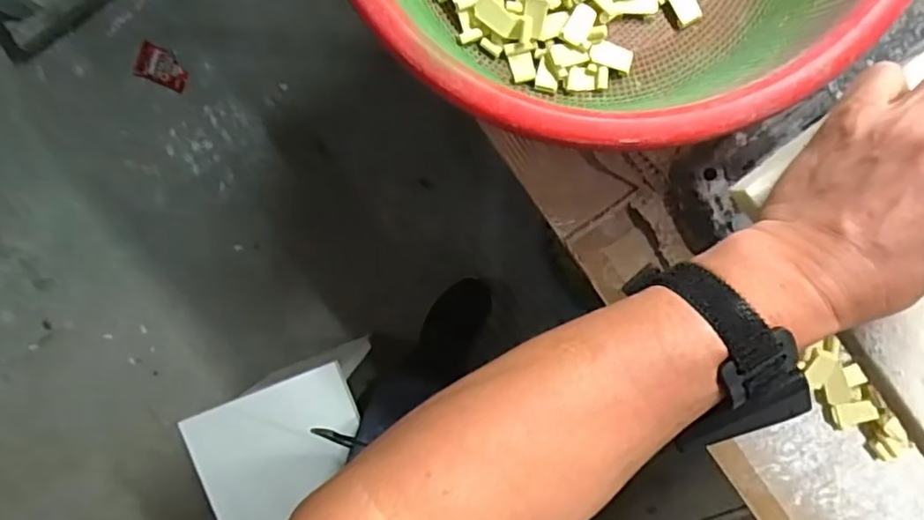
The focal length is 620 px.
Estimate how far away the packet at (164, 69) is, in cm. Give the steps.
Opposite edges: (137, 56), (188, 78)
Actual size ~ 9.5 cm
Size in pixels = sqrt((188 - 137)**2 + (78 - 56)**2) = 56 px
Depth = focal length * actual size / size in pixels = 620 * 9.5 / 56 = 105.2 cm
